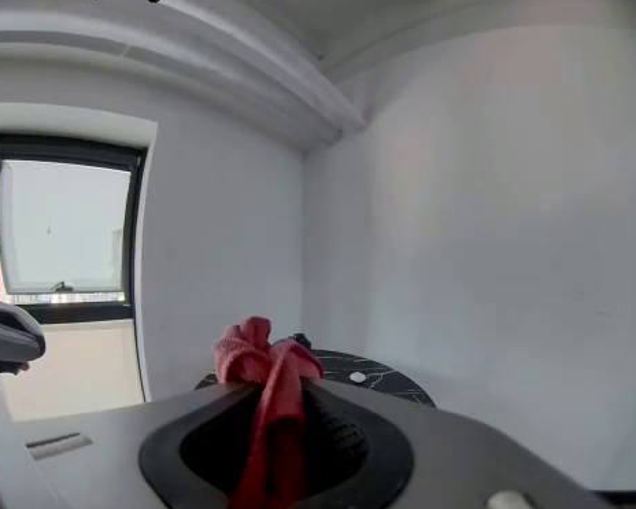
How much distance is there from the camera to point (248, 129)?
3.856 ft

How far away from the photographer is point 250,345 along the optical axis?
0.094 metres

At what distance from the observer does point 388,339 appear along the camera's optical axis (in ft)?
3.412

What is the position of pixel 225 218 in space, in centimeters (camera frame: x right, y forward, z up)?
(-47.9, 102.0, 19.6)

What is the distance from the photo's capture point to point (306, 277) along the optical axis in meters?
1.444

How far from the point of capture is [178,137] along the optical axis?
0.820 metres

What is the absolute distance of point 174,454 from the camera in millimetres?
31

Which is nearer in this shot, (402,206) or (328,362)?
(328,362)

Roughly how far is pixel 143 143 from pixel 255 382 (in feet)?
4.261

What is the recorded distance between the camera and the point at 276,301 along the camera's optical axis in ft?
4.170

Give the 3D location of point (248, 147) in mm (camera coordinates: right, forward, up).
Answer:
(-403, 1169, 666)

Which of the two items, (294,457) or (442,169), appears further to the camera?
(442,169)

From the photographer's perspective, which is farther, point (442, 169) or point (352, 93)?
point (352, 93)

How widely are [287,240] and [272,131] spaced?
2.420 ft

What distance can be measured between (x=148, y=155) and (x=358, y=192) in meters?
1.126

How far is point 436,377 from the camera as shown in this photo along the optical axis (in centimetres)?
86.0

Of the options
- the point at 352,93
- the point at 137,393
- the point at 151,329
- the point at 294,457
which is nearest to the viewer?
the point at 294,457

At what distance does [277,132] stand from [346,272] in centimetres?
100.5

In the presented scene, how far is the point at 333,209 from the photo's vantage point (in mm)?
1334

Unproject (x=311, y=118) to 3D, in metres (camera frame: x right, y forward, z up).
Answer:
(-0.014, 1.210, 0.853)

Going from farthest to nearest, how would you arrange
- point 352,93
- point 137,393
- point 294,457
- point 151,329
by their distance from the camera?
point 352,93 → point 137,393 → point 151,329 → point 294,457

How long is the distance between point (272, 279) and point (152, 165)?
2.939ft

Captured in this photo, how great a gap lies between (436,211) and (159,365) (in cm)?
144.7
